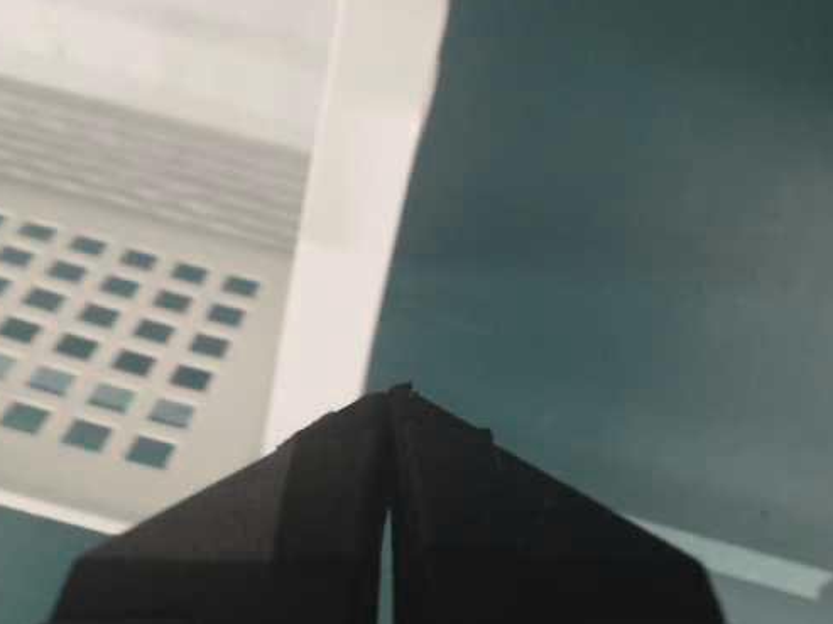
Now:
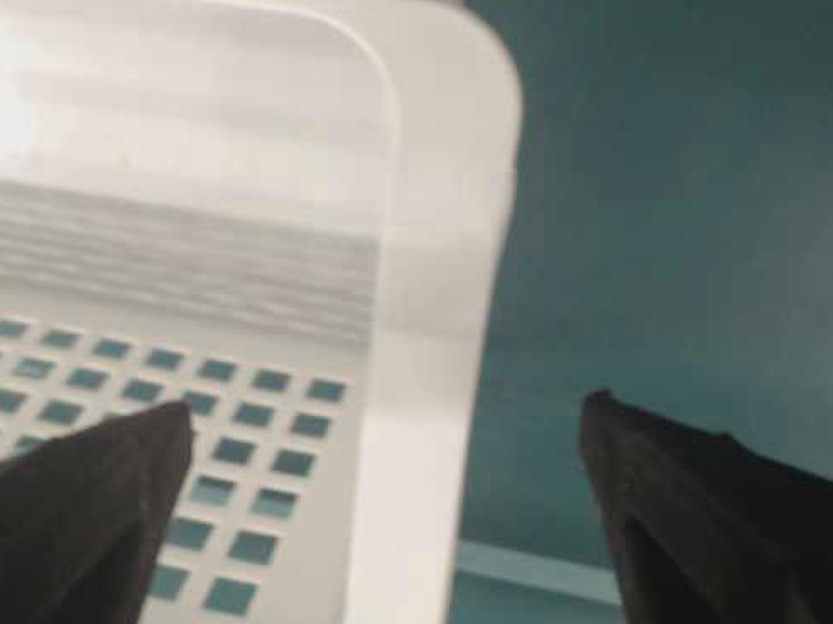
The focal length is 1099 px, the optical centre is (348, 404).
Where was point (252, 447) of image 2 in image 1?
[171, 329]
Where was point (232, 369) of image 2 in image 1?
[152, 260]
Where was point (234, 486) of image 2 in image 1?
[153, 361]
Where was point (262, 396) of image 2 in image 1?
[181, 286]
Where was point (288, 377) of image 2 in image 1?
[205, 272]
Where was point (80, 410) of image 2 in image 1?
[12, 284]
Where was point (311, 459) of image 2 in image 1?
[226, 344]
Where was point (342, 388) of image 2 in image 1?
[256, 285]
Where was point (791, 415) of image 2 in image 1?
[652, 336]
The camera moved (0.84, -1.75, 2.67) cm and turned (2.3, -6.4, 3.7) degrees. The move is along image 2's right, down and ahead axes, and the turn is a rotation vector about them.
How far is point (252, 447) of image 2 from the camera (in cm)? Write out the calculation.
In image 1: (171, 329)
Lens distortion: small
Without the rotation = (171, 329) rotated by (-2.3, 6.4, -3.7) degrees = (292, 381)
Disparity in y = 381 − 447 = -66 px
Pixels from centre = 381 − 404 = -23 px
Depth = (focal length × move down − pixels from centre × move ahead) ÷ disparity = (1099 × (-1.75) − (-23) × 2.67) ÷ (-66) = (-1923.25 − (-61.41)) ÷ (-66) = -1861.84 ÷ (-66) = 28.2 cm
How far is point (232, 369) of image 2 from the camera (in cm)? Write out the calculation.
In image 1: (152, 260)
Lens distortion: small
Without the rotation = (152, 260) rotated by (-2.3, 6.4, -3.7) degrees = (270, 315)
Disparity in y = 315 − 369 = -54 px
Pixels from centre = 315 − 404 = -89 px
Depth = (focal length × move down − pixels from centre × move ahead) ÷ disparity = (1099 × (-1.75) − (-89) × 2.67) ÷ (-54) = (-1923.25 − (-237.63)) ÷ (-54) = -1685.62 ÷ (-54) = 31.2 cm
